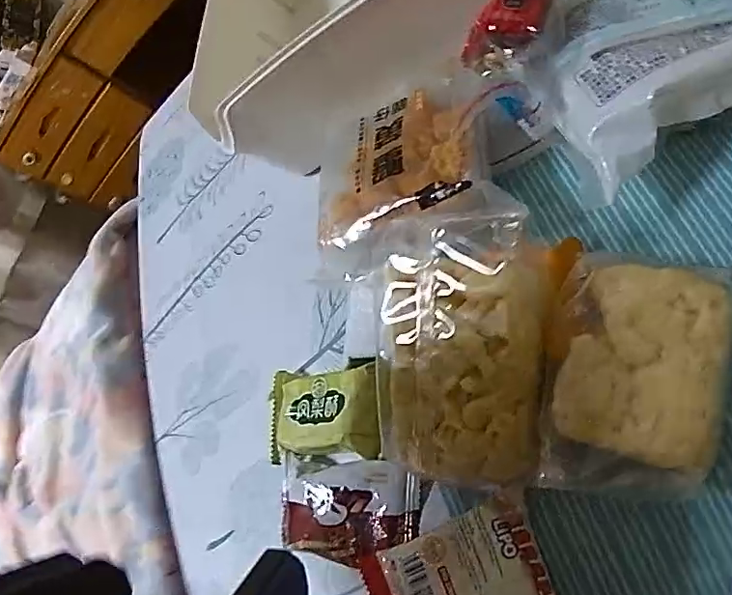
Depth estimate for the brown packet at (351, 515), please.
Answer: Estimated at 256 millimetres.
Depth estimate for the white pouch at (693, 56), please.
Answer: Estimated at 186 millimetres.
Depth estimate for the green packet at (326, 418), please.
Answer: Estimated at 278 millimetres.
